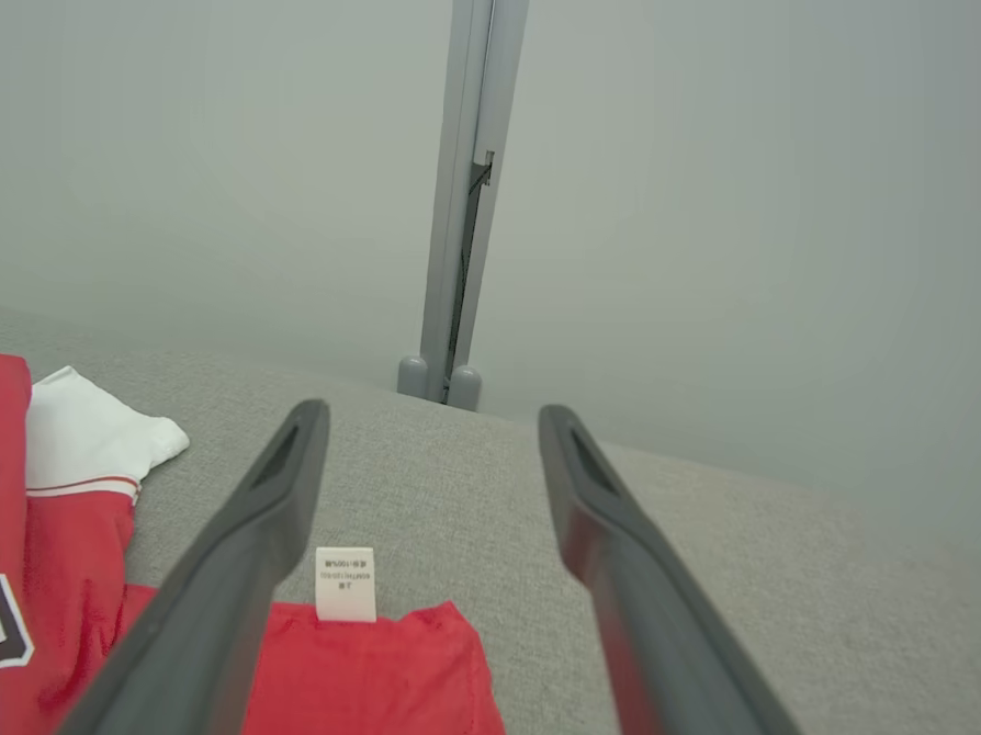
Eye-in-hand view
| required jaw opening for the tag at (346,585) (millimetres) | 25 |
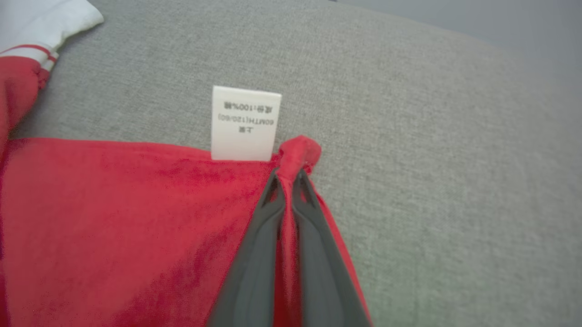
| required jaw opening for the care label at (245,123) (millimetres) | 25 |
